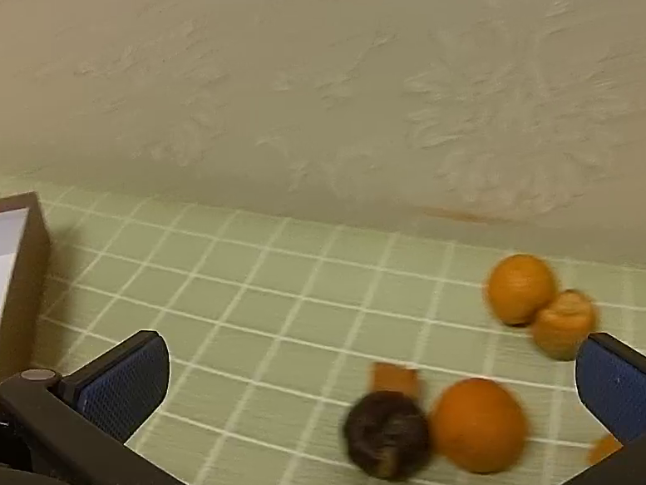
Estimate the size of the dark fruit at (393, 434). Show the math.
Physical size ≈ 3.6 cm
Edge pixels: (344, 440), (429, 430)
Apparent size = sqrt((429 - 344)^2 + (440 - 430)^2) = 86 px
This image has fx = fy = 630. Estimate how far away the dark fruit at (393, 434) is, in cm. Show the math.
Depth = focal length * physical size / apparent size = 630 * 3.6 / 86 = 26.4 cm
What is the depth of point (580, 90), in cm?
34.6
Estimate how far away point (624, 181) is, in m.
0.364
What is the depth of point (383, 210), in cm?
42.7
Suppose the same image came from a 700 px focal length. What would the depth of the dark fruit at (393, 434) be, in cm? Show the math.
Depth = focal length * physical size / apparent size = 700 * 3.6 / 86 = 29.3 cm
